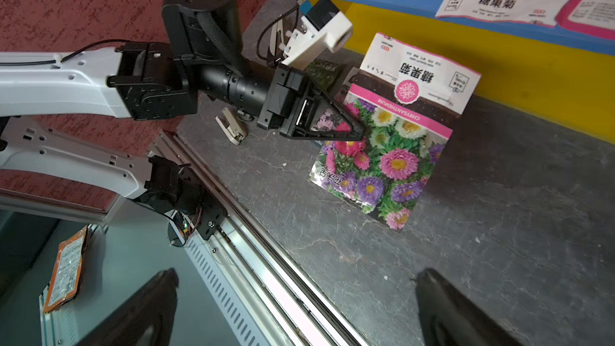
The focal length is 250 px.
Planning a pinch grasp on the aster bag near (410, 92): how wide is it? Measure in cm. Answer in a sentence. From the image, the width of the aster bag near (410, 92) is estimated at 11 cm.
